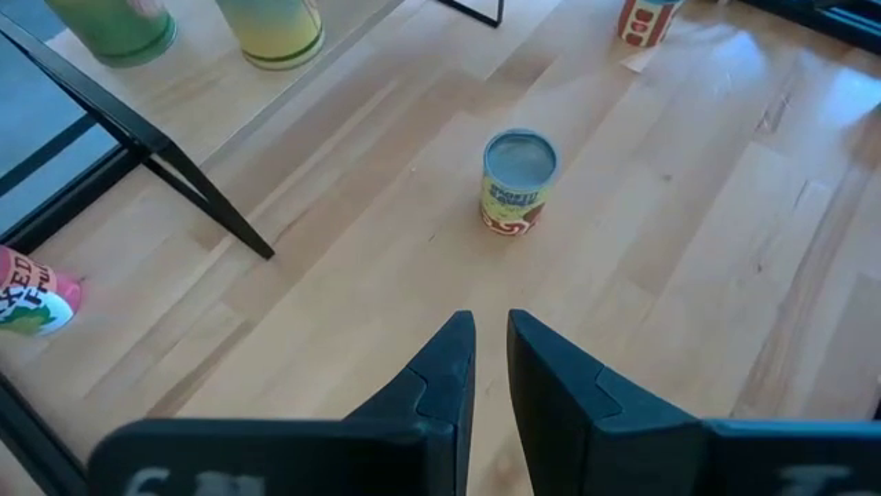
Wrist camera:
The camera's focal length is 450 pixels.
If air were blown at the green can at x=124, y=28 from the photo's middle outward, which way would the green can at x=124, y=28 be pushed, right or left? Answer: left
Which word, left or right, makes 'the yellow-green can at x=521, y=163 is not to the ___ of the gripper' false from the camera's view? Answer: right
Moving the yellow-green can at x=521, y=163 only sideways to close the gap with the green can at x=124, y=28, does it go right or left? Answer: left
